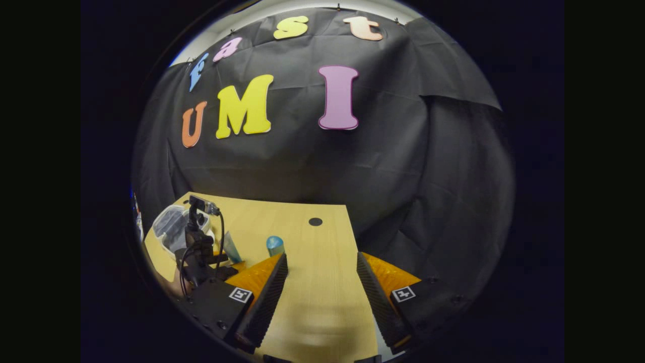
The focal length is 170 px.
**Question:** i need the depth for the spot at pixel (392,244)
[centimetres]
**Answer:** ~90.8 cm.

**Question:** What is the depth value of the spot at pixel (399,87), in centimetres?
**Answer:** ~55.3 cm.

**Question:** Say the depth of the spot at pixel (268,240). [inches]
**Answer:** ~11.8 in.

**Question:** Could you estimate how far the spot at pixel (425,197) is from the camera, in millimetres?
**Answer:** ~702 mm.

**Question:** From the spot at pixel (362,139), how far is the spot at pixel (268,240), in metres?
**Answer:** ~0.570 m.

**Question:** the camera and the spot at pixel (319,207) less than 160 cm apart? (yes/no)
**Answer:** Yes.

